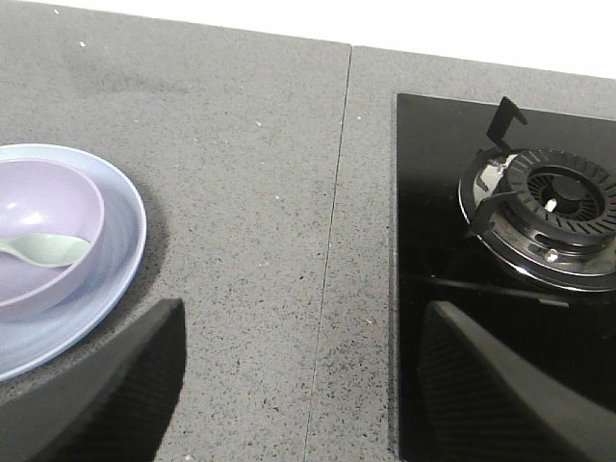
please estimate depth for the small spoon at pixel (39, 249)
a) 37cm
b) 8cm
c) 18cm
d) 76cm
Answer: a
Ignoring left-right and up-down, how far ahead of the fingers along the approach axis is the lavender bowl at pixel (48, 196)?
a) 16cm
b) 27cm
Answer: b
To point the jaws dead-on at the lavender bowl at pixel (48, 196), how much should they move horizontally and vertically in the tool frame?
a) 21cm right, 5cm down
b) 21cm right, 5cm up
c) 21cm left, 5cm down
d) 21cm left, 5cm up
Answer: c
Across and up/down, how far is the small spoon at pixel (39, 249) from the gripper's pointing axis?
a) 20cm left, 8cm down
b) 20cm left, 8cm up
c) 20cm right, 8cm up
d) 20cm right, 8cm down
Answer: a
